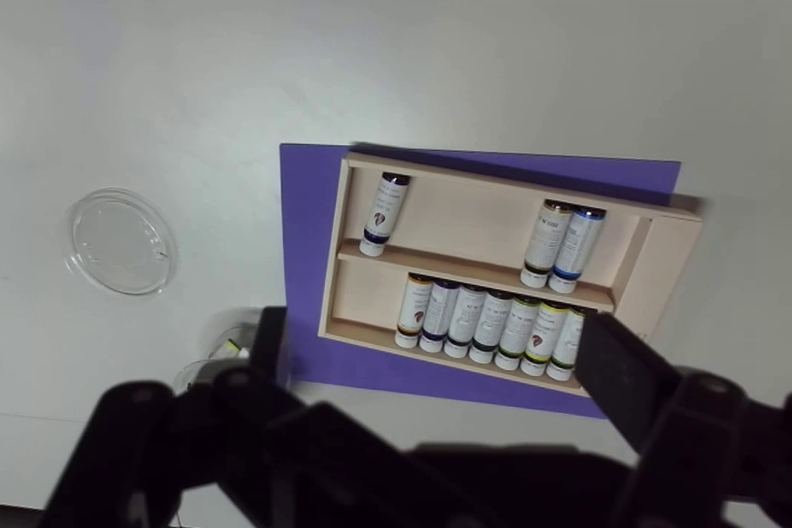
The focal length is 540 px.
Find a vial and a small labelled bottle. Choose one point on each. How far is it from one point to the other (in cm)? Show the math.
Vial: at (553, 219), depth ≈ 43.6 cm
Small labelled bottle: at (393, 184), depth ≈ 45.0 cm
Difference in the image plane ≈ 13.2 cm
Depth difference = 45.0 - 43.6 = 1.4 cm
Distance = √(difference in the image plane² + depth difference²) = √(13.2² + 1.4²) = 13.3 cm
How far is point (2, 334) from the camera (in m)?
0.64
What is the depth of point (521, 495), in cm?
8.6
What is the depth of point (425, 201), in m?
0.47
